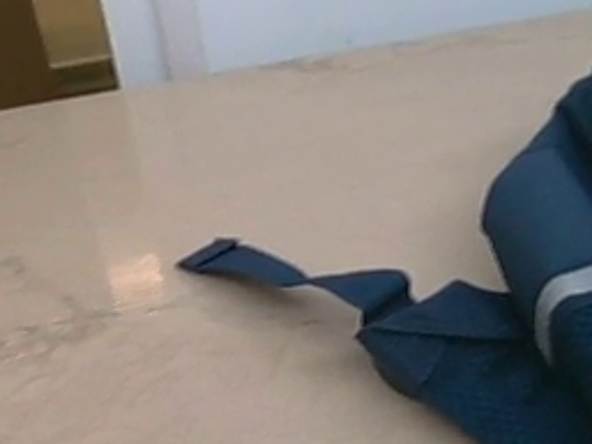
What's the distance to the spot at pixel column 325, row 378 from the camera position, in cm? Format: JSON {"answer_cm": 30.4}
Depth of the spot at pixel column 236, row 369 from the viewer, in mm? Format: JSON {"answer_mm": 310}
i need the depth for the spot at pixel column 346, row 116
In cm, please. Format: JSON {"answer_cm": 47.7}
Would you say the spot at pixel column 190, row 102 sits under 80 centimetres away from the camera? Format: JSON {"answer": true}
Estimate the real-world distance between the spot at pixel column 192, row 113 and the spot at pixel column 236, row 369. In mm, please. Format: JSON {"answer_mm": 226}
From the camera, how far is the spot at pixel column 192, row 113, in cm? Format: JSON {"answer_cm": 50.4}
